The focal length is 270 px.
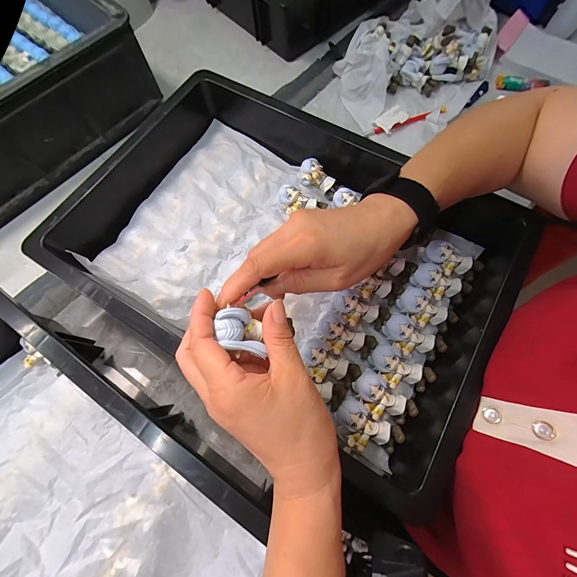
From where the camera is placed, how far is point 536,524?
0.513ft

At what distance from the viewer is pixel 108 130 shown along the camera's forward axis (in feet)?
1.36

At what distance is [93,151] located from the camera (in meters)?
0.42

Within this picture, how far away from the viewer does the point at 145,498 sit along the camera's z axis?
254 millimetres

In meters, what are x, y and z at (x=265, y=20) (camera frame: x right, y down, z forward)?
(-0.037, -0.424, 0.431)

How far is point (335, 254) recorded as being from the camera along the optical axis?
18.6cm

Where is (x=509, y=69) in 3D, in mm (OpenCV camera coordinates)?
(327, -324, 403)

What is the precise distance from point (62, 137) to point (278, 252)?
41.7 cm

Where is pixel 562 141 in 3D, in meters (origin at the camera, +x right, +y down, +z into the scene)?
(0.224, -0.120, 0.222)

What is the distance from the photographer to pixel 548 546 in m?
0.15

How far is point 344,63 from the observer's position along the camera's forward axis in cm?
41.7

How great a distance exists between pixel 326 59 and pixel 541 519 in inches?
23.82

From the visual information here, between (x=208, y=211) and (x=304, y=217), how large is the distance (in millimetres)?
202

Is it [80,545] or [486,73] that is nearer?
[80,545]

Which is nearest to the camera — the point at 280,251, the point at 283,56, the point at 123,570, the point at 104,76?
the point at 280,251

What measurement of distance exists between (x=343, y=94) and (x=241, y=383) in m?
0.47

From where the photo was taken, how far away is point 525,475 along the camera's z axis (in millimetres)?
176

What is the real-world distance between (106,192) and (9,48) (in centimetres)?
35.7

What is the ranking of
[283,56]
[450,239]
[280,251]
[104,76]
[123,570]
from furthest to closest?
[283,56] > [104,76] > [450,239] > [123,570] > [280,251]

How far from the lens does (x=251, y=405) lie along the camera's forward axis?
0.15 m

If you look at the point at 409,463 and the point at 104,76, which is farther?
the point at 104,76

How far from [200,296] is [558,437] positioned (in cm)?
26.1
